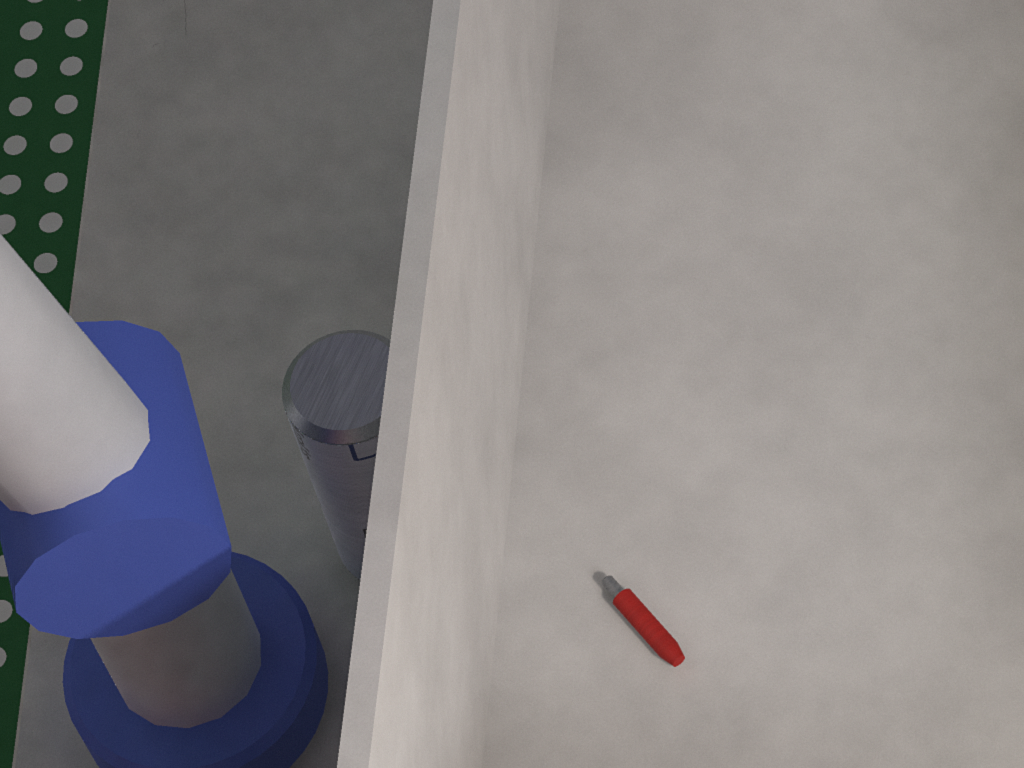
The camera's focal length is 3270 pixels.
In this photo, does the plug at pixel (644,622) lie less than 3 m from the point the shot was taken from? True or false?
true
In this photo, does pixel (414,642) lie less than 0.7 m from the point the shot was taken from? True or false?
false
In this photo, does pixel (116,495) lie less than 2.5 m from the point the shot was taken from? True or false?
true
